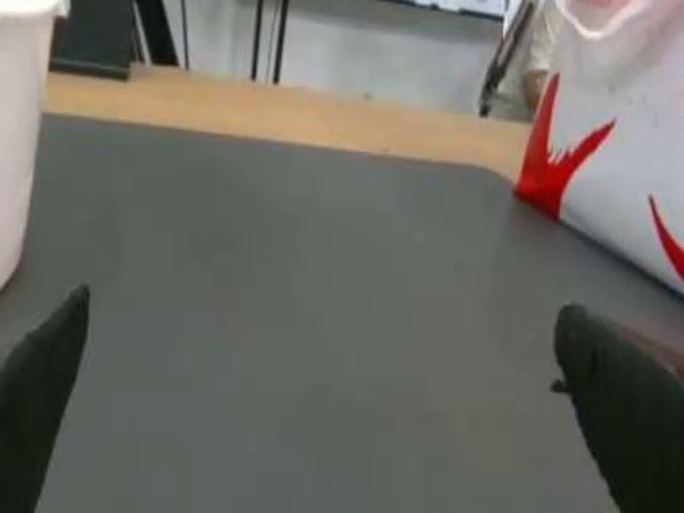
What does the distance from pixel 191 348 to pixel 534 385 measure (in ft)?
0.515

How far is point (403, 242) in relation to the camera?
40.2cm

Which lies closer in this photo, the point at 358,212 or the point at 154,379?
the point at 154,379

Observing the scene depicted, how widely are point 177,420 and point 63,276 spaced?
101mm

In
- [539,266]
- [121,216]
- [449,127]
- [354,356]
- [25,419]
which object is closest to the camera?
[25,419]

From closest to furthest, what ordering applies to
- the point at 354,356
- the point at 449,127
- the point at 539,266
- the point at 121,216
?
the point at 354,356 → the point at 121,216 → the point at 539,266 → the point at 449,127

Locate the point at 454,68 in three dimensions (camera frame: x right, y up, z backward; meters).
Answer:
(0.614, 0.772, -3.519)

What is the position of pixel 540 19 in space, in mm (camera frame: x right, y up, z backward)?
(685, 615, -2264)

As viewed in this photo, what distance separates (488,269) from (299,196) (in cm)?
13.3

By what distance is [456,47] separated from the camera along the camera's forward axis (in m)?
3.485

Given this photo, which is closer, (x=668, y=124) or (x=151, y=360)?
(x=151, y=360)

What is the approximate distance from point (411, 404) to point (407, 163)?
35.0 centimetres

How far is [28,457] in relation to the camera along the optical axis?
95mm

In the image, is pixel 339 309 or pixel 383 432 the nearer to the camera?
pixel 383 432

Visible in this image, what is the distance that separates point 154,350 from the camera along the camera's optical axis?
23.8 centimetres

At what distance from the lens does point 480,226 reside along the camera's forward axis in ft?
1.541

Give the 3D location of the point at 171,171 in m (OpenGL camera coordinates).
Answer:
(-0.119, 0.045, -0.419)

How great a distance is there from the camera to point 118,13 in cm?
62.1

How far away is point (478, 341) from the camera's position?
31.2 centimetres

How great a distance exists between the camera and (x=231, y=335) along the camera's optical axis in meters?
0.261

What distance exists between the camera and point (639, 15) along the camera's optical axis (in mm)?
391

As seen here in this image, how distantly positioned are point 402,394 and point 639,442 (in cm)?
15.3

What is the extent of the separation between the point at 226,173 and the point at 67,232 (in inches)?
5.95
